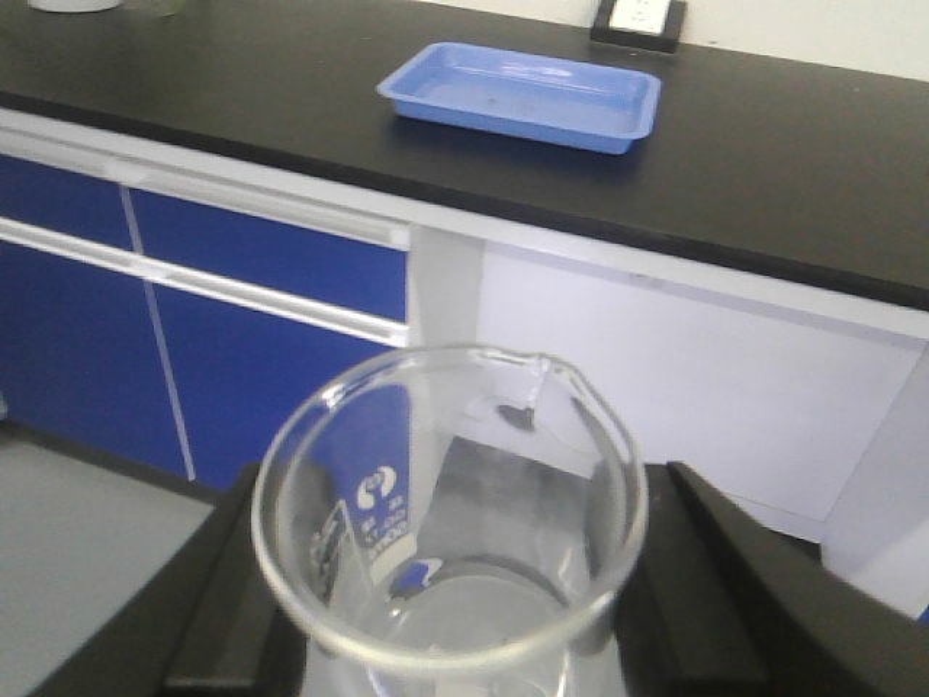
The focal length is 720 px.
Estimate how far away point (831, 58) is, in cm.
122.2
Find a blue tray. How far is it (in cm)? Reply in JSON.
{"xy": [524, 95], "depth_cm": 98.3}
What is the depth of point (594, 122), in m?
0.923
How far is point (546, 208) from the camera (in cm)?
72.4
